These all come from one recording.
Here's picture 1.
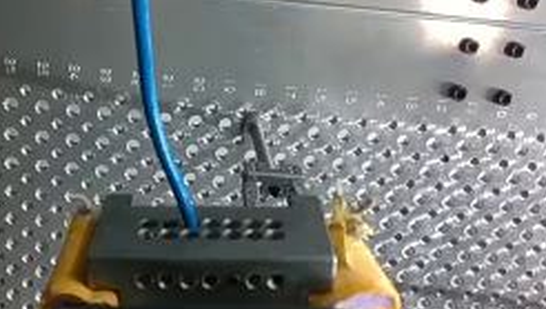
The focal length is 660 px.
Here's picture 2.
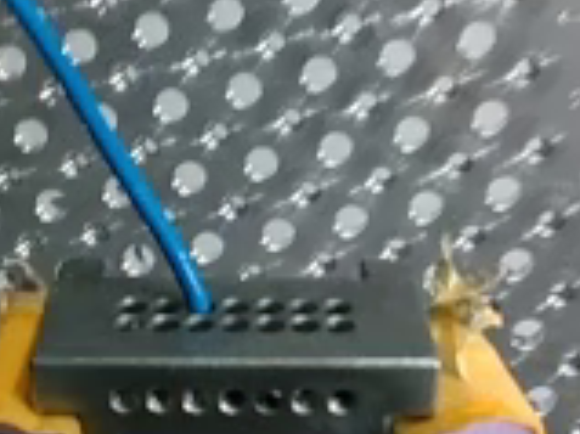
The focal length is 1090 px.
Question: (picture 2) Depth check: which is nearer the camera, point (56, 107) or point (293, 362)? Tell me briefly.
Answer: It looks like point (293, 362) is nearer.

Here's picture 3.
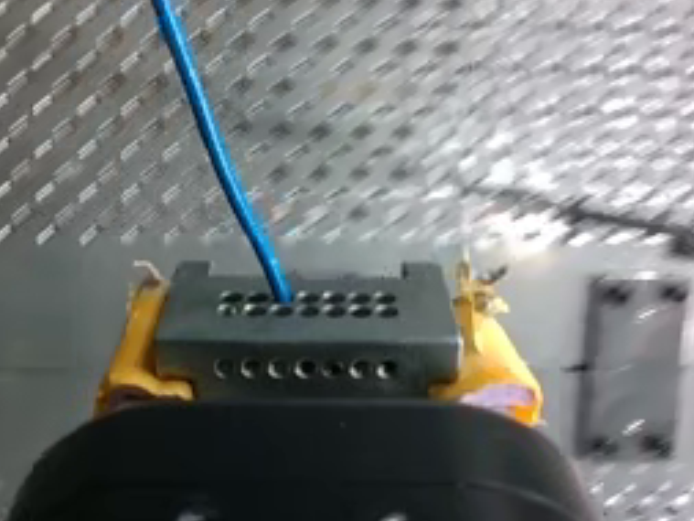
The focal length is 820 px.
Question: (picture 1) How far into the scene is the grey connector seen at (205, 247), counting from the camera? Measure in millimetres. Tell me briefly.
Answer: I'd estimate 116 millimetres.

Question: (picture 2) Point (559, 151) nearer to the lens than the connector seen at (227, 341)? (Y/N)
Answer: N

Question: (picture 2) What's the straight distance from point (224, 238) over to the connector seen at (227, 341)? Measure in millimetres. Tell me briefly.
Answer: 181 millimetres or so.

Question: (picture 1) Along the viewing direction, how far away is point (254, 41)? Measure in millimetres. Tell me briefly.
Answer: Maybe 427 millimetres.

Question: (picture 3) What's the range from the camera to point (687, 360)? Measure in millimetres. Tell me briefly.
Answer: Roughly 446 millimetres from the viewpoint.

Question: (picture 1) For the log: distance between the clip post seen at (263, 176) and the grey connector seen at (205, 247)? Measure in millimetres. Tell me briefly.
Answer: About 211 millimetres apart.

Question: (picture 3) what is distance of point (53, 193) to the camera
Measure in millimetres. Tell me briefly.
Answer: 388 millimetres.

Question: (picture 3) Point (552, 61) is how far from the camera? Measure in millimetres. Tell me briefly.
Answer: Roughly 412 millimetres from the viewpoint.

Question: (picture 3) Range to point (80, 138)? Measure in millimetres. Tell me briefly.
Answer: Looks like 386 millimetres.

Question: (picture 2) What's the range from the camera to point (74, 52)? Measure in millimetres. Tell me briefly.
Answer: That's 287 millimetres.

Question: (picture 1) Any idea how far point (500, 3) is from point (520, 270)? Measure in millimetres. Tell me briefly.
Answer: Estimated: 192 millimetres.

